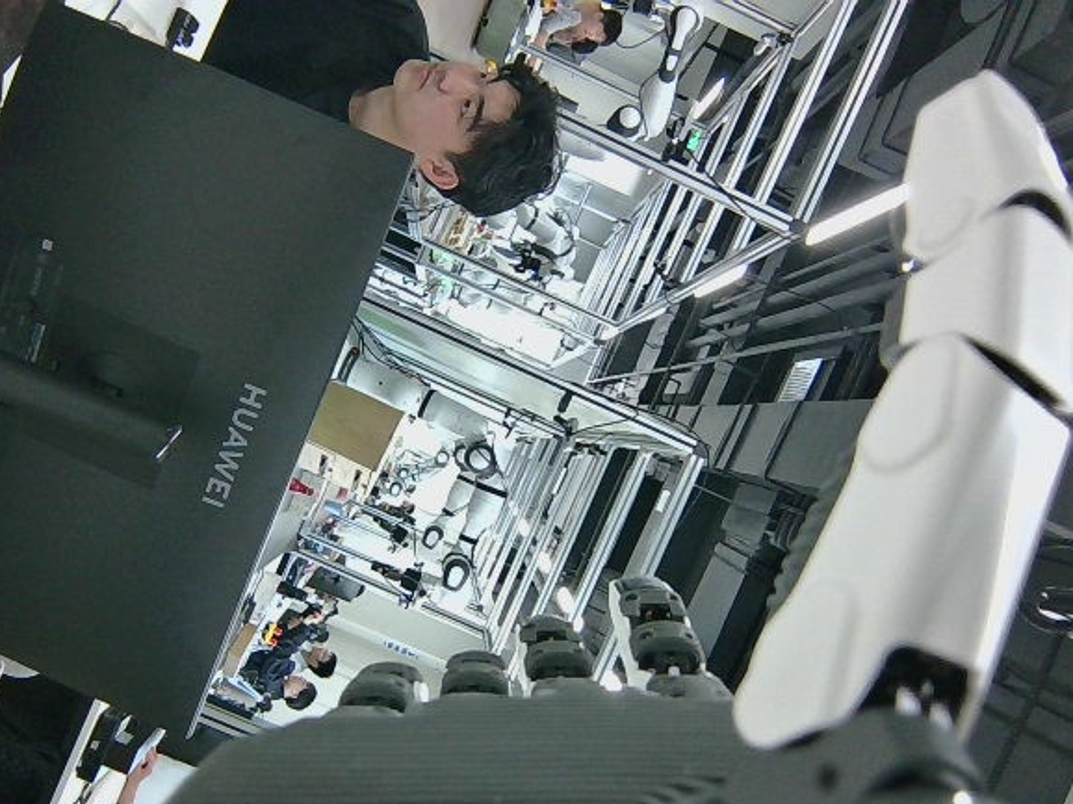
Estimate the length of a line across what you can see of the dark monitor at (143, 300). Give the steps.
Real size: about 52.4 cm
Edges: (7, 655), (230, 76)
Size in the image = sqrt((230 - 7)^2 + (655 - 76)^2) = 620 px
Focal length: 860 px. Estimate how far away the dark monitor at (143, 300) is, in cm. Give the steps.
Depth = focal length * real size / size in the image = 860 * 52.4 / 620 = 72.7 cm
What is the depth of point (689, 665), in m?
0.193
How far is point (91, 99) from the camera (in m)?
0.669
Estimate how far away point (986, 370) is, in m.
0.093
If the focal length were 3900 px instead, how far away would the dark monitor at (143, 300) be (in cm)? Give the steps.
Depth = focal length * real size / size in the image = 3900 * 52.4 / 620 = 329.6 cm
